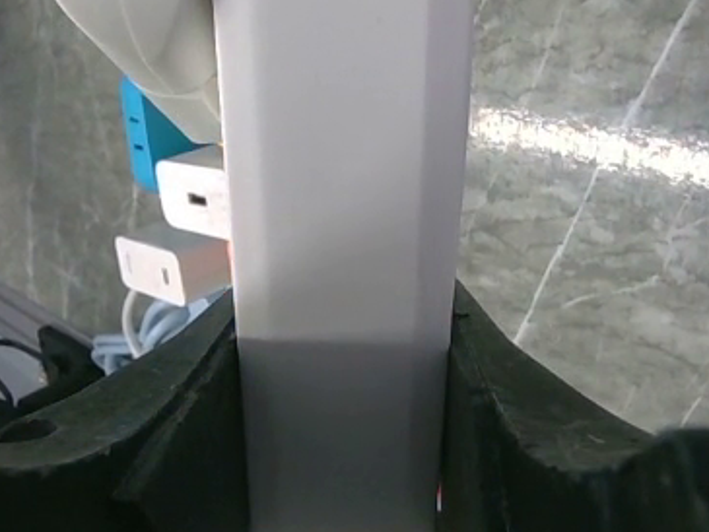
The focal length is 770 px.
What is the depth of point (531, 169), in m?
0.316
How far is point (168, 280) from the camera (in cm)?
36.8
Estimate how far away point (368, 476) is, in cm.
11.1
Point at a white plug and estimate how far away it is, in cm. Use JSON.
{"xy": [193, 183], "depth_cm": 32.5}
